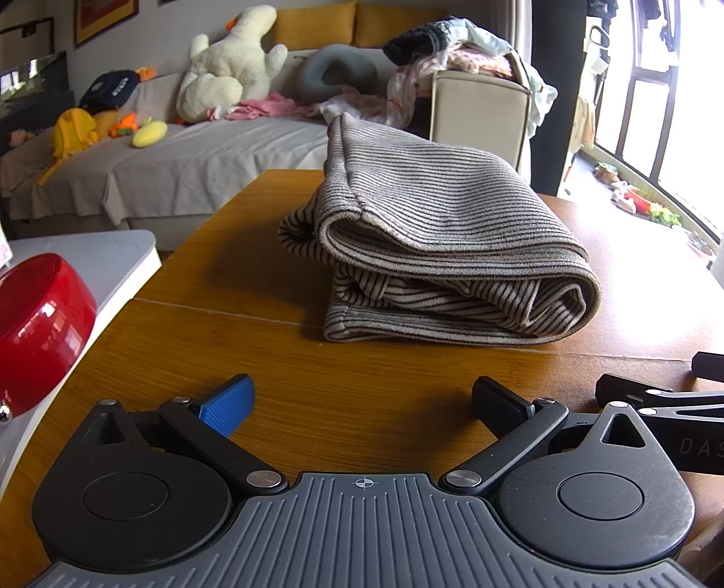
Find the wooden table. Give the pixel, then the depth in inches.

column 253, row 344, 7 inches

